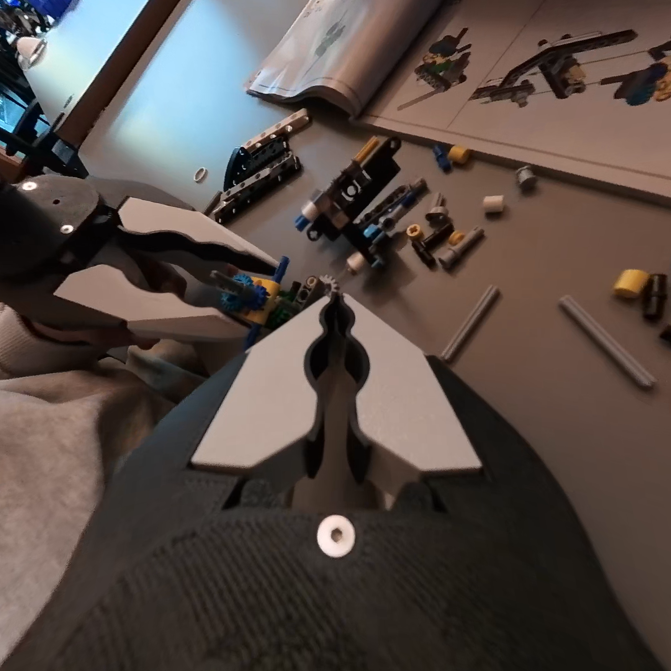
**From the camera, how far is point (612, 170) in centimetres? Leave out the unit.**
12.3

**Quick one: depth of point (391, 372) in centimetres? Leave out the unit.**
8.8

**What distance is point (387, 604) from the camera at in centimetres? Leave out the unit.**
4.5

